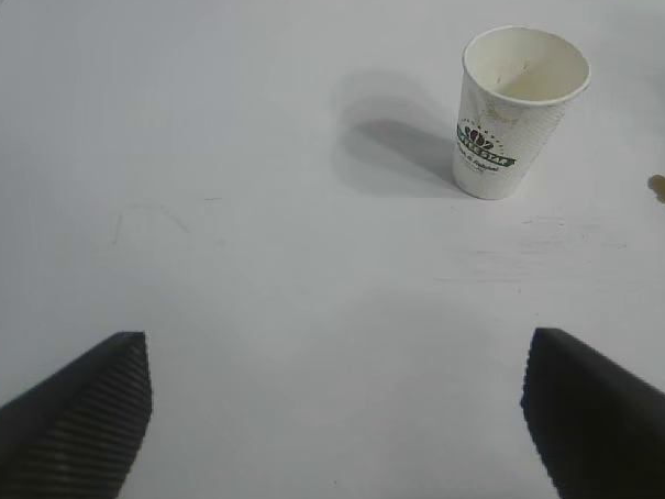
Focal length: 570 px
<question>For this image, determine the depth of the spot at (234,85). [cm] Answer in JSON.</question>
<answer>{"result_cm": 53}</answer>
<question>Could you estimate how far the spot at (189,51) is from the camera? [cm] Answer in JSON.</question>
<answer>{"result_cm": 56}</answer>
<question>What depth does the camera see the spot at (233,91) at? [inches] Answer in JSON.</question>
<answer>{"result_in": 21}</answer>
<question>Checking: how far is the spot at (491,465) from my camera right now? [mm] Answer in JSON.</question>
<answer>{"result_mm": 342}</answer>
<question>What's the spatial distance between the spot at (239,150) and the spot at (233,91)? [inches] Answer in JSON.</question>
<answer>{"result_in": 3}</answer>
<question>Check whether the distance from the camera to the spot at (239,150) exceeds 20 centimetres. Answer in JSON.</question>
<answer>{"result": true}</answer>
